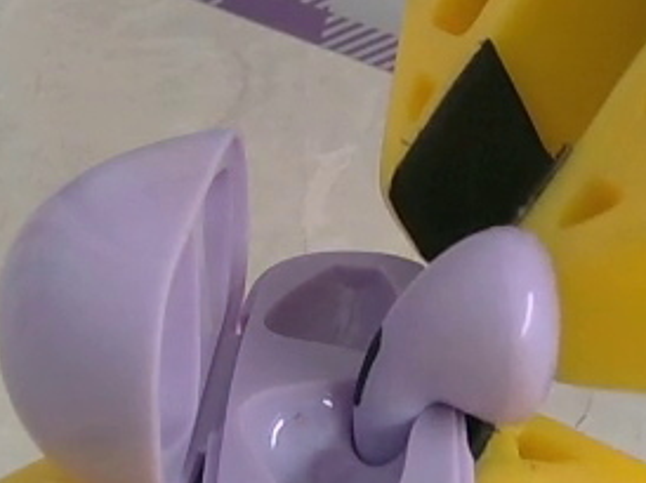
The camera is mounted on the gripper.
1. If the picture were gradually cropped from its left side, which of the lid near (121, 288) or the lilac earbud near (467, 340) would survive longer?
the lilac earbud
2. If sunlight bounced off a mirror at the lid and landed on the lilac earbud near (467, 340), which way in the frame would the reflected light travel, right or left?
right
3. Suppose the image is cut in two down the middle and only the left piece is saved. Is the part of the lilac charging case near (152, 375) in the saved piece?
yes
